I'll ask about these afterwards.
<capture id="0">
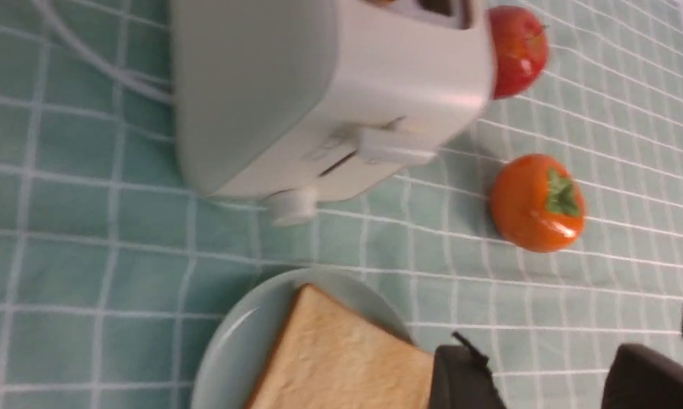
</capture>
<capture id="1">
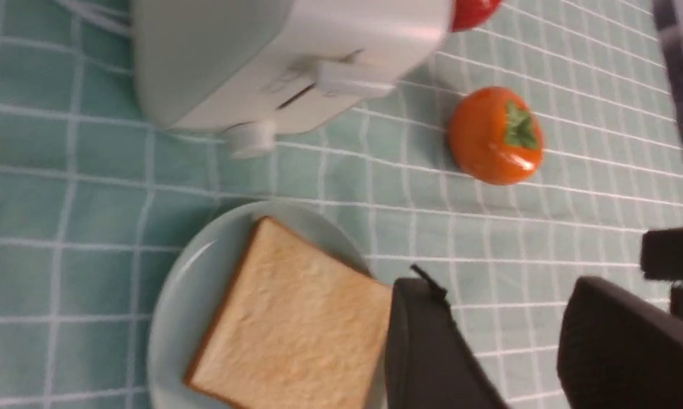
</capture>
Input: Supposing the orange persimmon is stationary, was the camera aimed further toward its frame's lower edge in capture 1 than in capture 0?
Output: Yes
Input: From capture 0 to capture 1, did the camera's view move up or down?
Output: Down
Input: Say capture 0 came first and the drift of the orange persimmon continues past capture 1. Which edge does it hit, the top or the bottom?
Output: The top
